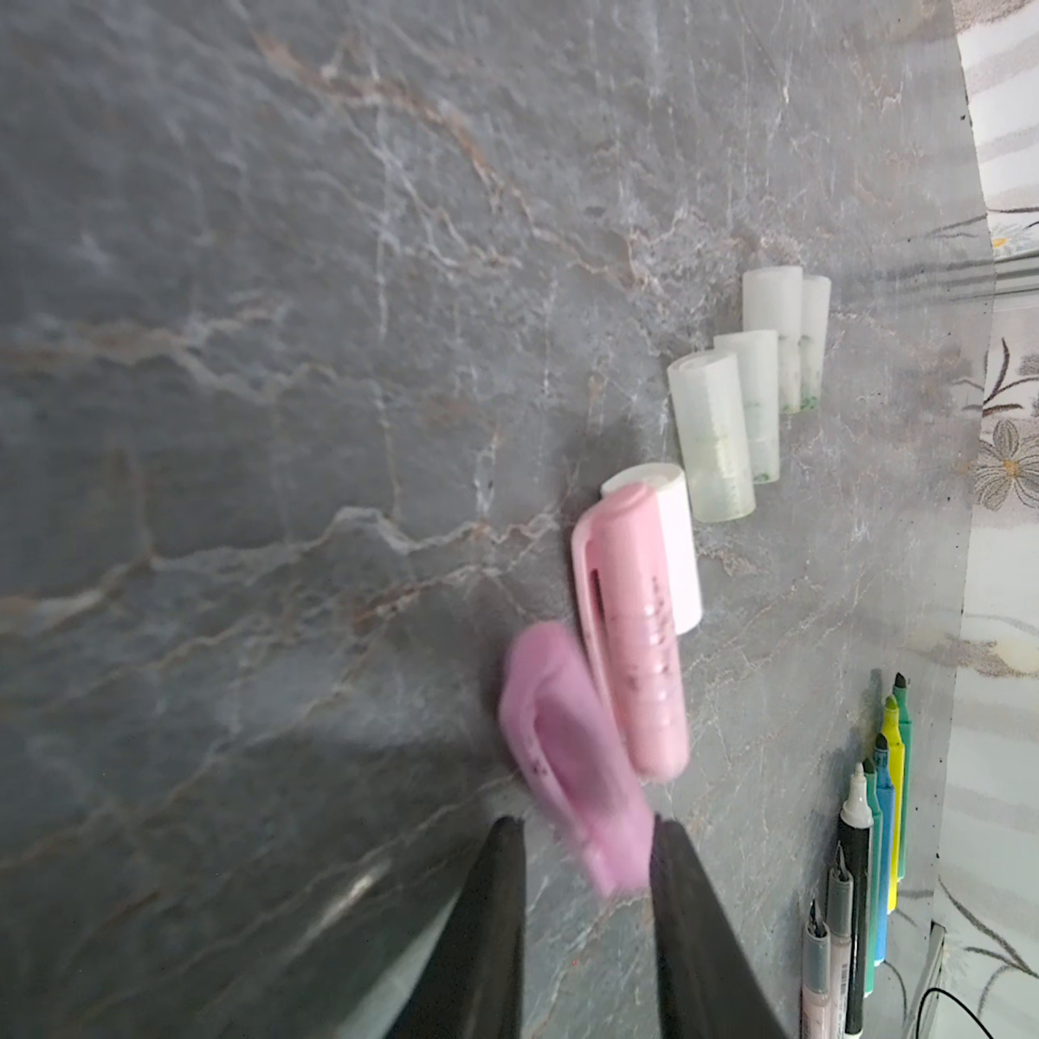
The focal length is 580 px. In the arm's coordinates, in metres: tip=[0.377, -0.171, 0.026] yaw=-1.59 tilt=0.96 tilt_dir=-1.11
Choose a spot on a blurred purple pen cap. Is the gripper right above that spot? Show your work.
Blurred purple pen cap: at (567, 737)
Going straight down, the gripper lands at: (516, 812)
Gap right in the image ≈ 0.009 m
Gap up in the image ≈ 0.011 m
Image right, in the arm's axes = (cos(yaw), sin(yaw)) = (cos(-1.59), sin(-1.59)) = (-0.019, -1.000)
Image up, in the arm's axes = (-sin(yaw), cos(yaw)) = (1.000, -0.019)
Move = gap right × image right + gap up × image up = 0.009 × (-0.019, -1.000) + 0.011 × (1.000, -0.019) = (0.011, -0.009) m
Target = tip + move = (0.377, -0.171) + (0.011, -0.009) = (0.388, -0.180) m
Length of the move = √(0.011² + (-0.009)²) = 0.014 m
Lined up (within 0.02 m)? 0.014 < 0.02, so yes
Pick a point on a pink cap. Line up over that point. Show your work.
Pink cap: at (629, 630)
Going straight down, the gripper lands at: (516, 812)
Gap right in the image ≈ 0.019 m
Gap up in the image ≈ 0.029 m
Image right, in the arm's axes = (cos(yaw), sin(yaw)) = (cos(-1.59), sin(-1.59)) = (-0.019, -1.000)
Image up, in the arm's axes = (-sin(yaw), cos(yaw)) = (1.000, -0.019)
Move = gap right × image right + gap up × image up = 0.019 × (-0.019, -1.000) + 0.029 × (1.000, -0.019) = (0.029, -0.020) m
Target = tip + move = (0.377, -0.171) + (0.029, -0.020) = (0.406, -0.191) m
Length of the move = √(0.029² + (-0.020)²) = 0.035 m
Lined up before moving (within 0.02 m)? 0.035 ≥ 0.02, so no
